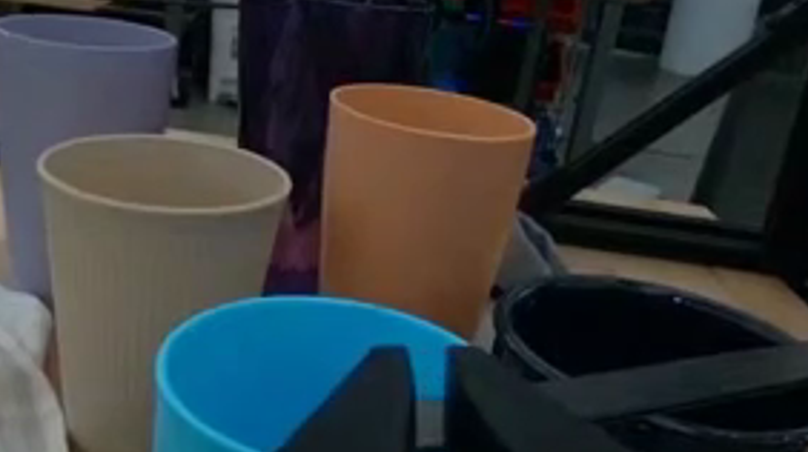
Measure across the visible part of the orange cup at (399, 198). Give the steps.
Real size ≈ 7.0 cm
Endpoints: (326, 180), (512, 228)
Size in pixels = sqrt((512 - 326)^2 + (228 - 180)^2) = 192 px
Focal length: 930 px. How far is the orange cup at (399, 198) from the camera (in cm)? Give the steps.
Depth = focal length * real size / size in pixels = 930 * 7.0 / 192 = 33.9 cm
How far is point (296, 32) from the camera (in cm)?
40.6
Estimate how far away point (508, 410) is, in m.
0.086
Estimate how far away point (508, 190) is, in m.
0.333
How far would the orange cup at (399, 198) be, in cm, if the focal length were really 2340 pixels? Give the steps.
Depth = focal length * real size / size in pixels = 2340 * 7.0 / 192 = 85.3 cm
